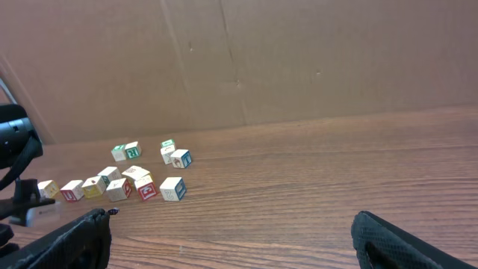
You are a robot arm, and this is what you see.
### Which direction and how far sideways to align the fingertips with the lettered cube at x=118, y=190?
Left: 22.3 cm.

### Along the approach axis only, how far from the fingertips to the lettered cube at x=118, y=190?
About 29.2 cm.

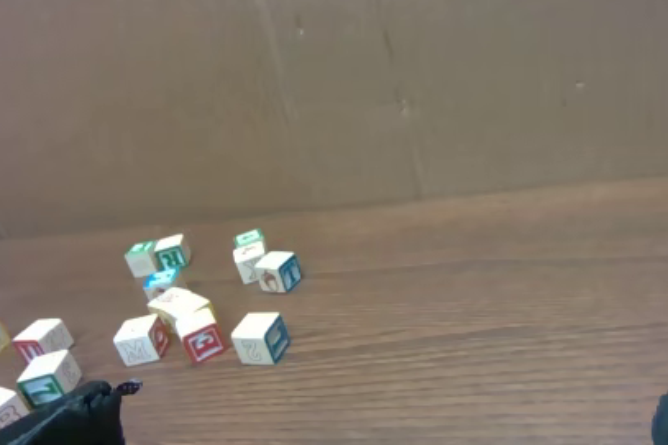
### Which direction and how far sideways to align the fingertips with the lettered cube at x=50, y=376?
Left: 28.5 cm.

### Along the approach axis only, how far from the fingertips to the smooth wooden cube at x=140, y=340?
About 29.2 cm.

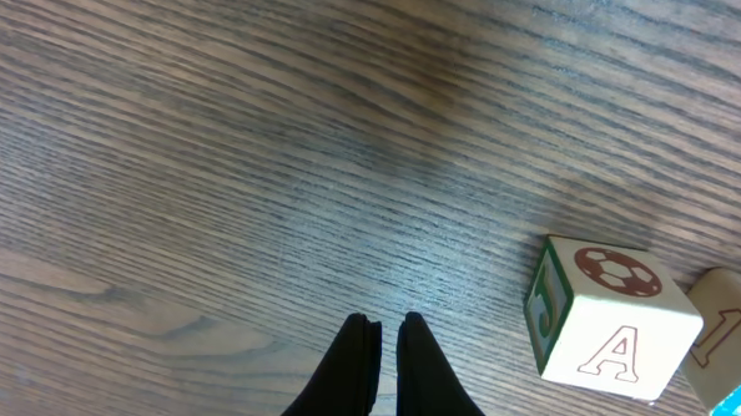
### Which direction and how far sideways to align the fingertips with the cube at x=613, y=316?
Right: 5.8 cm.

